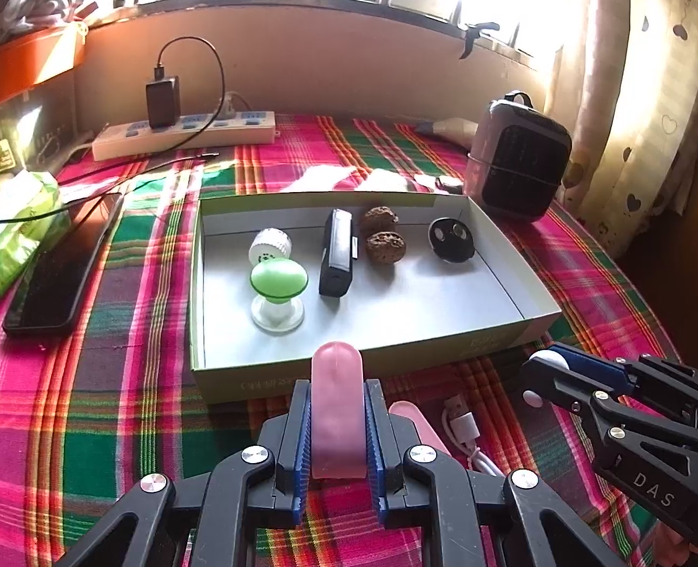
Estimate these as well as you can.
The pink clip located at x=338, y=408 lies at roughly 10.2 cm from the camera.
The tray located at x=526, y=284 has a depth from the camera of 24.0 cm.
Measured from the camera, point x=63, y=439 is 11.8 cm away.
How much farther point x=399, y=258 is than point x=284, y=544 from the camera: 13.3 cm.
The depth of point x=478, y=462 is 15.1 cm.
